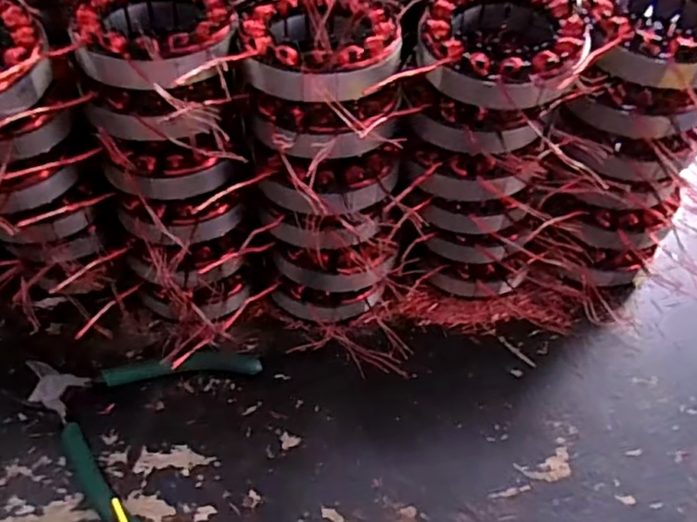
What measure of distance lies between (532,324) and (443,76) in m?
0.192

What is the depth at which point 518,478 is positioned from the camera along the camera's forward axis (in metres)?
0.367

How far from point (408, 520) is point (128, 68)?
28.5cm

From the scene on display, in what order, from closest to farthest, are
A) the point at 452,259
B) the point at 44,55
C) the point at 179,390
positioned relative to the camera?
the point at 44,55 → the point at 179,390 → the point at 452,259

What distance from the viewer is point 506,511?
353 mm

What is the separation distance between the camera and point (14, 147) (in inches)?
12.76

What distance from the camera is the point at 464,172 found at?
35.8cm

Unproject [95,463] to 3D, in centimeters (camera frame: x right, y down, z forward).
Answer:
(-14.8, 11.8, 35.1)

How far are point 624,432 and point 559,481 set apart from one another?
0.058 m

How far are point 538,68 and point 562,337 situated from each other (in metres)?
0.193

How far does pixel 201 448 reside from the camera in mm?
365

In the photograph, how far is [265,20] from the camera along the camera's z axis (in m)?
0.336

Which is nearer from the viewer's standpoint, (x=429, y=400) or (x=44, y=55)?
(x=44, y=55)

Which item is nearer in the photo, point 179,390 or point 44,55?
point 44,55

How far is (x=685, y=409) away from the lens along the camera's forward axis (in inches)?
15.89

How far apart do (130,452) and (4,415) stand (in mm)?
83

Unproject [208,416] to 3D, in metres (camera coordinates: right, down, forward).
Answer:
(-0.087, 0.097, 0.378)

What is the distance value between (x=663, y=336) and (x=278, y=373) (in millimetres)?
269

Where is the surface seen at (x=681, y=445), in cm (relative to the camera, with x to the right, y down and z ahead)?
(20.5, 11.4, 38.7)

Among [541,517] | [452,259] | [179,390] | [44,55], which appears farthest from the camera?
[452,259]

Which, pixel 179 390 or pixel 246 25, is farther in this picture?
pixel 179 390

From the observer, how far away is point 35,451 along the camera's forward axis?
35.4cm

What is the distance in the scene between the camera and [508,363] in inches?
16.50
